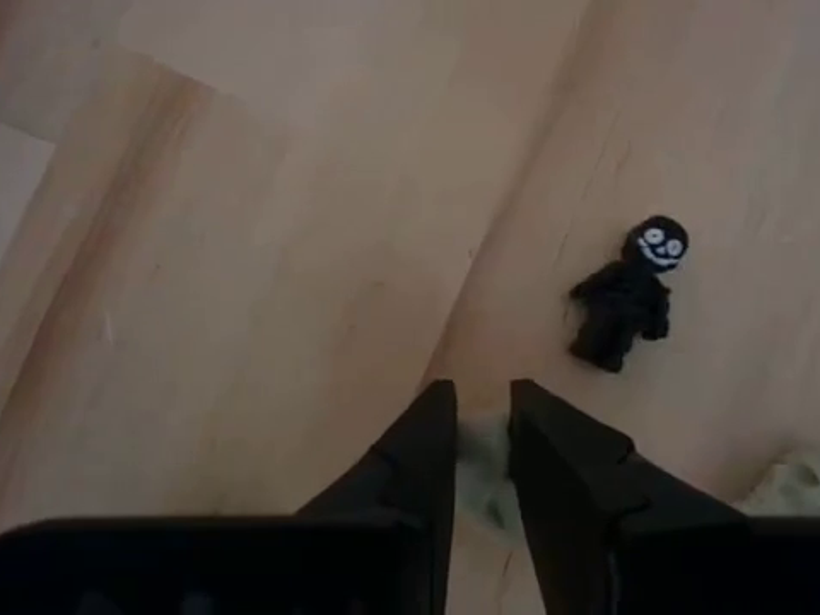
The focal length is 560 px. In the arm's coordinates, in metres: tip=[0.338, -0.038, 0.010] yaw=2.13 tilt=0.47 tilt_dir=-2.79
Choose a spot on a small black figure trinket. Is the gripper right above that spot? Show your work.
Small black figure trinket: pixel (622, 296)
Where the gripper would land: (485, 405)
Error right in the picture ≈ 0.029 m
Error up in the picture ≈ 0.023 m
Picture right, in the arm's axes = (cos(yaw), sin(yaw)) = (cos(2.13), sin(2.13)) = (-0.531, 0.848)
Picture up, in the arm's axes = (-sin(yaw), cos(yaw)) = (-0.848, -0.531)
Move = error right × picture right + error up × picture up = 0.029 × (-0.531, 0.848) + 0.023 × (-0.848, -0.531) = (-0.035, 0.012) m
New position = tip + move = (0.338, -0.038) + (-0.035, 0.012) = (0.303, -0.026) m
Distance to move = √((-0.035)² + 0.012²) = 0.037 m
Lined up (within 0.02 m)? 0.037 ≥ 0.02, so no
